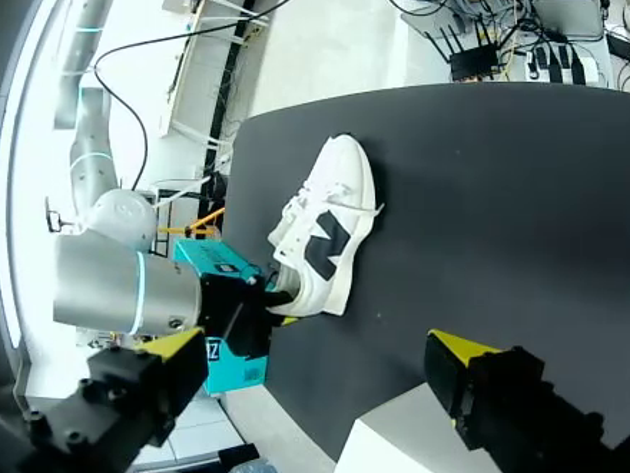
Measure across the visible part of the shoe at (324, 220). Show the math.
Real span ≈ 27.6 cm
Endpoints: (292, 316), (352, 140)
Apparent span = sqrt((352 - 292)^2 + (316 - 140)^2) = 186 px
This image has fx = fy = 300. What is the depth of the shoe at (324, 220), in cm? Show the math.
Distance from the camera = focal length * real span / apparent span = 300 * 27.6 / 186 = 44.5 cm
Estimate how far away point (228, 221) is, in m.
0.922
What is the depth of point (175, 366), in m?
0.081
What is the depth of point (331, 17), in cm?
181.6
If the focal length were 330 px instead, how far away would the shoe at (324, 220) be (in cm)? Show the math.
Distance from the camera = focal length * real span / apparent span = 330 * 27.6 / 186 = 49.0 cm
